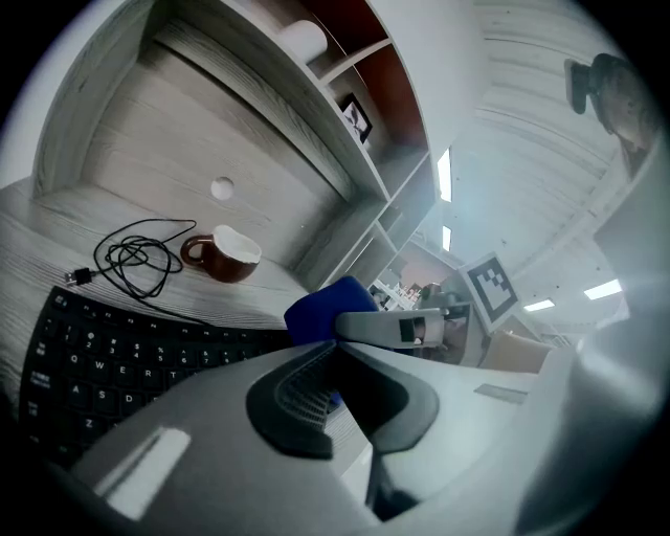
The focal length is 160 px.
Q: how far between pixel (x=374, y=321) and pixel (x=264, y=168)
[1] 533 millimeters
[2] 370 millimeters
A: [2] 370 millimeters
Q: how far between pixel (x=400, y=298) and pixel (x=235, y=261)
[1] 2659 millimeters
[2] 1475 millimeters
A: [1] 2659 millimeters
Q: how far between pixel (x=375, y=153) and pixel (x=461, y=147)
[1] 2331 millimeters
[2] 1312 millimeters
[3] 4140 millimeters
A: [1] 2331 millimeters
Q: Report the depth value at pixel (x=400, y=298).
[1] 2496 millimeters
[2] 1327 millimeters
A: [1] 2496 millimeters
Q: From where this photo was taken, how far away is pixel (x=481, y=235)?
[1] 2616 millimeters
[2] 1611 millimeters
[3] 4247 millimeters
[4] 6896 millimeters
A: [1] 2616 millimeters
